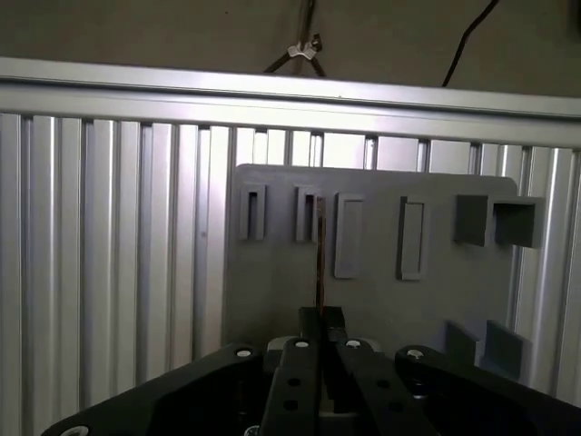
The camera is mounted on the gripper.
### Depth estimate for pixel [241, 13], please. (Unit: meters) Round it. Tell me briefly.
Relative to the camera, pixel [241, 13] sits at a depth of 0.98m.

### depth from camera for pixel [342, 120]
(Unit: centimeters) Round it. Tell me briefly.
The range from the camera to pixel [342, 120] is 25cm.

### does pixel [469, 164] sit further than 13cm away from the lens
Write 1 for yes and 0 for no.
1

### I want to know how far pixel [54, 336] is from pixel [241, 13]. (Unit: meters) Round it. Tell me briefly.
Measured point to point, pixel [54, 336] and pixel [241, 13] are 0.98m apart.

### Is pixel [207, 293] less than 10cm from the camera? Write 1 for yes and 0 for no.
0

